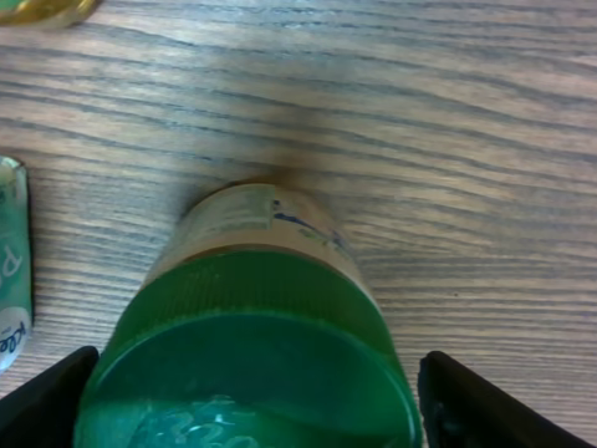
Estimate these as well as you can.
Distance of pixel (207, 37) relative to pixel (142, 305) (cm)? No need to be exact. 9
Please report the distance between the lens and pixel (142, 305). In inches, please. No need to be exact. 3
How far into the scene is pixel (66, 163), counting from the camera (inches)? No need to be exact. 5
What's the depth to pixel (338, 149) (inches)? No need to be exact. 6
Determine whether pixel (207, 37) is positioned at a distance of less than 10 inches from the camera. Yep.
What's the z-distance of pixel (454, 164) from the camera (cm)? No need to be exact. 15
